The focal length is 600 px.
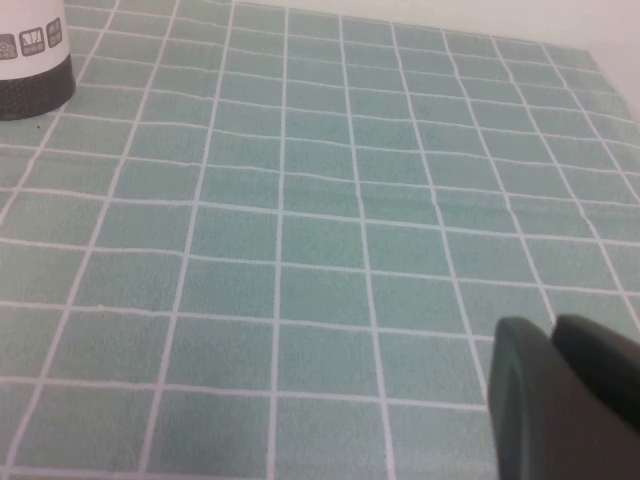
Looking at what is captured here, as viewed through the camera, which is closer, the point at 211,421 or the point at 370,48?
the point at 211,421

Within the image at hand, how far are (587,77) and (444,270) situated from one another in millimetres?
378

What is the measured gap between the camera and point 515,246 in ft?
1.306

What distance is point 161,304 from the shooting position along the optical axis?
0.311 meters

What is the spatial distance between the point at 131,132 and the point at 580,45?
0.501 m

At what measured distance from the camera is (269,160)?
42.7 centimetres

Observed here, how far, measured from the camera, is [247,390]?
0.282 meters

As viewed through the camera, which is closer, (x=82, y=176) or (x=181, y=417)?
(x=181, y=417)

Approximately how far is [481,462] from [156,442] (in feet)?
0.478

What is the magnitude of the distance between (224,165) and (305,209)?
68 mm

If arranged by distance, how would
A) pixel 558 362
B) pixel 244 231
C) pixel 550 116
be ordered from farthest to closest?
1. pixel 550 116
2. pixel 244 231
3. pixel 558 362

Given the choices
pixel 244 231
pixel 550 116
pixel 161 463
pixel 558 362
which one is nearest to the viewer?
pixel 558 362

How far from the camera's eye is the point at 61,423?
25.3 cm

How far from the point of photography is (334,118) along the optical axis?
0.484 m

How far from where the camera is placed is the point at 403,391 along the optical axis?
29.7cm

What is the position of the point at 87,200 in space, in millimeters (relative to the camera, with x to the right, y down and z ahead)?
(-133, -28, 360)

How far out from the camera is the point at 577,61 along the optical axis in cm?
65.6

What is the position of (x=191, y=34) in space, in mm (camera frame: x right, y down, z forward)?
(-110, -196, 558)

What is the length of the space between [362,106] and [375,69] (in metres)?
0.074

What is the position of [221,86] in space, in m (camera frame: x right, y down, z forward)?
(-0.074, -0.131, 0.494)

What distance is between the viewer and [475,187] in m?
0.441

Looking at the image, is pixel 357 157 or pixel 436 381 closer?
pixel 436 381

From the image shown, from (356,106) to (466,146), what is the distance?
0.096 metres
